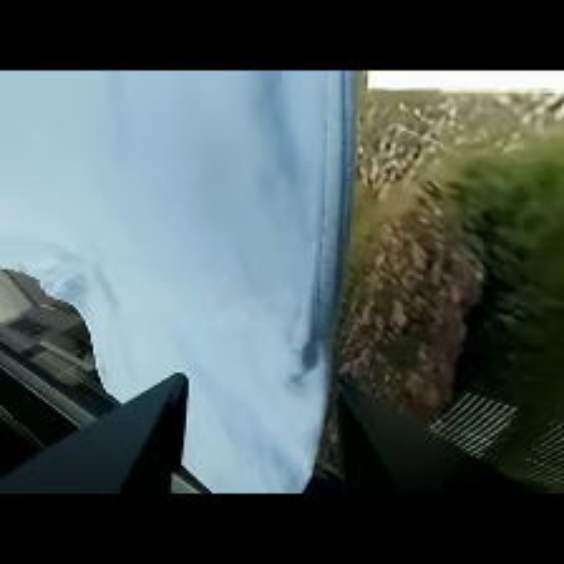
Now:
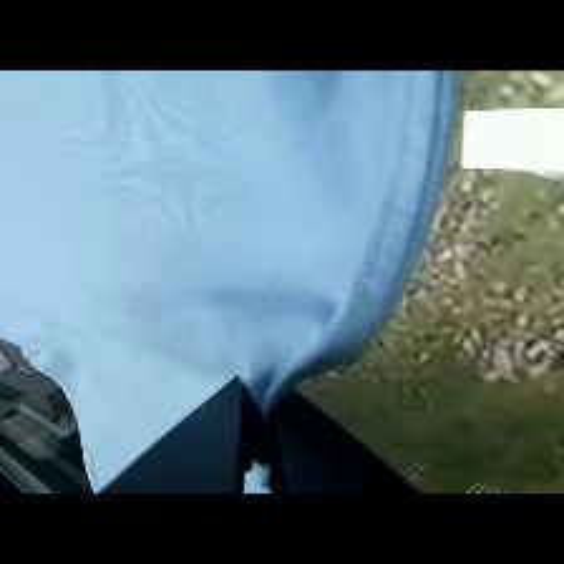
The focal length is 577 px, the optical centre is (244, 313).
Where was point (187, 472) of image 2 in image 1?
on the gripper
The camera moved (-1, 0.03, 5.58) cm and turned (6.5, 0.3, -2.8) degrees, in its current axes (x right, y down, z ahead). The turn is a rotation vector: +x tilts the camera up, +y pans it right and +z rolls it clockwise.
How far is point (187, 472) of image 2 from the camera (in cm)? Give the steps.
Same point in image 1: it moves with the camera, so can't triangulate
Depth ~ 13.3 cm
